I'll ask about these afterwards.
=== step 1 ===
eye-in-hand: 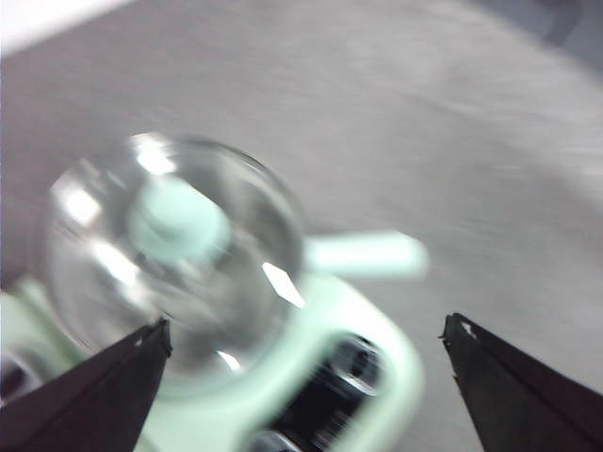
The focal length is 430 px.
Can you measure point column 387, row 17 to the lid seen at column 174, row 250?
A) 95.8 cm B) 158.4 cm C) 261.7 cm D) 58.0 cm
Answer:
D)
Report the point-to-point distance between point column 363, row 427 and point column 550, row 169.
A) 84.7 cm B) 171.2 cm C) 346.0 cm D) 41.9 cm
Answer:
D)
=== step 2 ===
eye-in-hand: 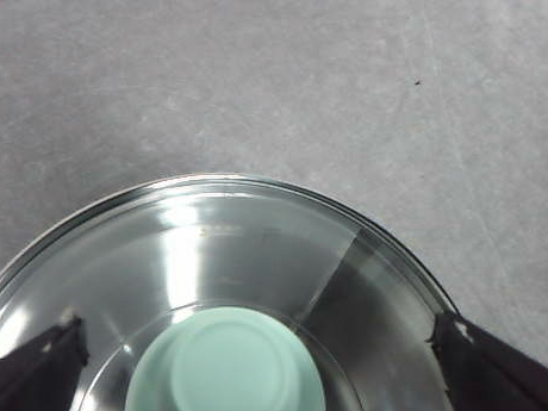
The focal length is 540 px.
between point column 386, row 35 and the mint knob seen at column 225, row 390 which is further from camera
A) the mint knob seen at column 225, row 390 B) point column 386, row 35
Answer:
B)
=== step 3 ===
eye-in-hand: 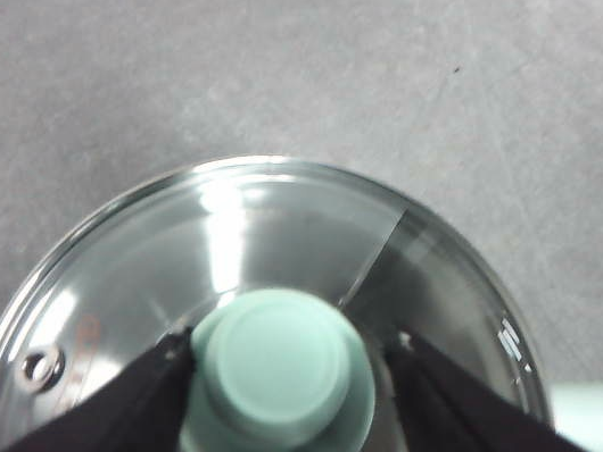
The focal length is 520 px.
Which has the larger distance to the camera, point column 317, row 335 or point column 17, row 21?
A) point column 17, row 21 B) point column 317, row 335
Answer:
A)
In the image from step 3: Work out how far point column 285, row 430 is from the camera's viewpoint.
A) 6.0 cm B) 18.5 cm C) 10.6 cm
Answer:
C)
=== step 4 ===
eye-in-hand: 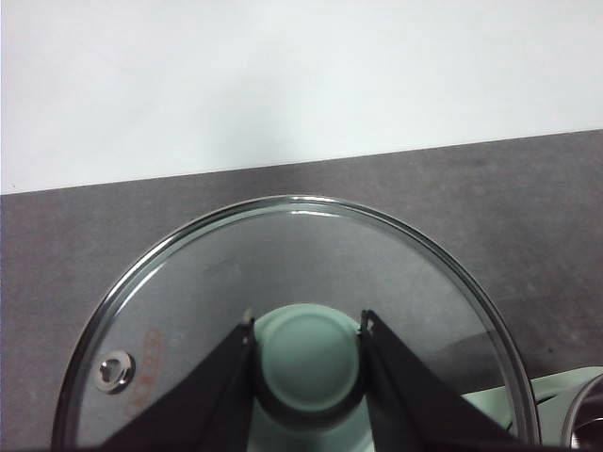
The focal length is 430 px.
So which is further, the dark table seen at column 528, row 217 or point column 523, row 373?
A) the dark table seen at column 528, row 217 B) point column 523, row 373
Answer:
A)
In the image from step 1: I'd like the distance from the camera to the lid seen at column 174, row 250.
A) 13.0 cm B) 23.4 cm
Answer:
B)
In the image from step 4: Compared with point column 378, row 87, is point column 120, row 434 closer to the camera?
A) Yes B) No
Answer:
A)
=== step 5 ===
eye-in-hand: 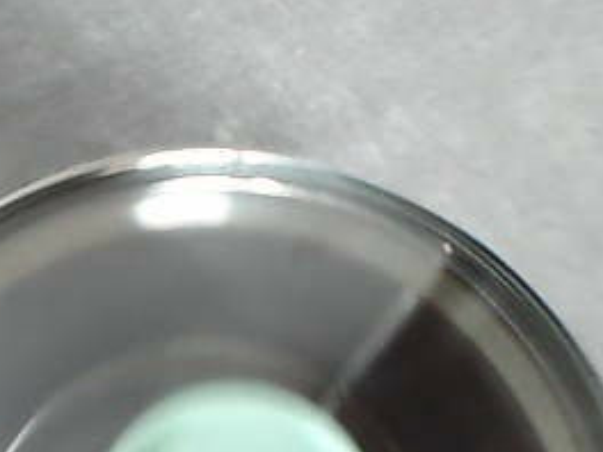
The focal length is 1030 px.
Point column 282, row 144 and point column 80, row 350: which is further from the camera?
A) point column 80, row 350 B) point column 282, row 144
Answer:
B)
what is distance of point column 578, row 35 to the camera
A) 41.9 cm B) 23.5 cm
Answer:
A)
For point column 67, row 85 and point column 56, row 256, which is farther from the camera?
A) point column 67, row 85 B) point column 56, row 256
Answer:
A)
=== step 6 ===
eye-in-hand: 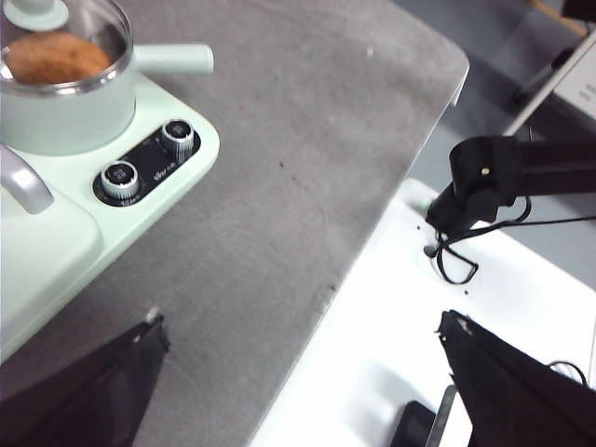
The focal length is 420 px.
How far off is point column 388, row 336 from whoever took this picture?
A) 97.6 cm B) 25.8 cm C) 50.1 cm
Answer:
C)
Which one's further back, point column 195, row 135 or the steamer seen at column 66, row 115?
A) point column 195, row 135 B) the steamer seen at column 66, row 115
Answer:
A)
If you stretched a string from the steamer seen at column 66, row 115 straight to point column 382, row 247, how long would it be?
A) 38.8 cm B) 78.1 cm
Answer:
A)
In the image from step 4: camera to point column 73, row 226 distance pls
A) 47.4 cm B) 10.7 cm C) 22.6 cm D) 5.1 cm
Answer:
A)
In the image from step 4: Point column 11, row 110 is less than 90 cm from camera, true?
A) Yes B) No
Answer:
A)
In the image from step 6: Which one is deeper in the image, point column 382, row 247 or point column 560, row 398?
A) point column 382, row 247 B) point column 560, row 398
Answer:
A)
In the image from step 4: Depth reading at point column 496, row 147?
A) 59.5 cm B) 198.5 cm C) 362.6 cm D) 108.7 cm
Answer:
A)
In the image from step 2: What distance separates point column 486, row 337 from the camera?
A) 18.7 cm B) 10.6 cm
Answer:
B)
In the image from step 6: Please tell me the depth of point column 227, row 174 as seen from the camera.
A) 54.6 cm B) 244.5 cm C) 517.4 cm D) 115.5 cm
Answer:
A)
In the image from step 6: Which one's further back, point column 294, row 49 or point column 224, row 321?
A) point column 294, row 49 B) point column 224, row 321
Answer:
A)
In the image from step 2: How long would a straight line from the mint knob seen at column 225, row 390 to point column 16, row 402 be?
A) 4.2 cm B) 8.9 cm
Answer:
A)
